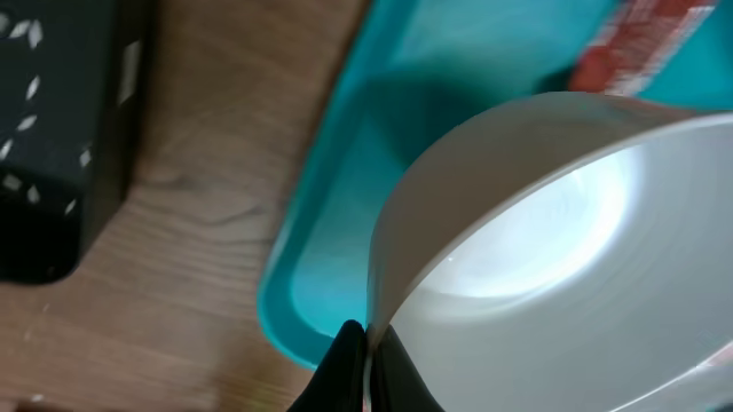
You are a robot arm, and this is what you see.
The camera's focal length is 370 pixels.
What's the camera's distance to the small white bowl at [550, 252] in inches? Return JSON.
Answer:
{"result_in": 5.6}
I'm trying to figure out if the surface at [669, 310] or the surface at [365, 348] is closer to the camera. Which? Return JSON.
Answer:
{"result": "surface at [365, 348]"}
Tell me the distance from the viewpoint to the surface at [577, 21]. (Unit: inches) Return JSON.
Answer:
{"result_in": 5.9}
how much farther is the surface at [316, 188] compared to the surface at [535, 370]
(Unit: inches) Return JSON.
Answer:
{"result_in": 1.3}
